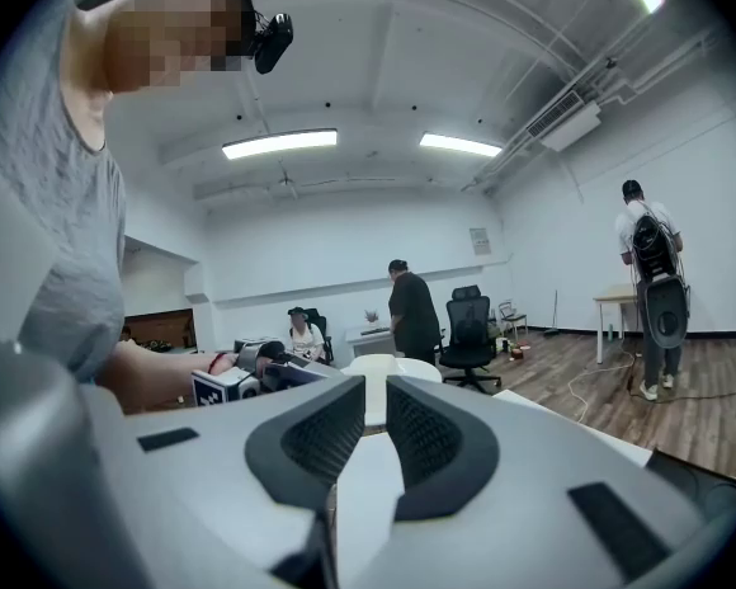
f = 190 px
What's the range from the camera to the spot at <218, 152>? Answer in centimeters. 165.7 cm.
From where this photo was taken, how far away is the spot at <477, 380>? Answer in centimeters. 173.6 cm.
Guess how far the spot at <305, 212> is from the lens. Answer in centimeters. 276.1 cm.
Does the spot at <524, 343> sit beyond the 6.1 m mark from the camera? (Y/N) N.
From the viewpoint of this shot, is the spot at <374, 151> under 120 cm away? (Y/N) N.
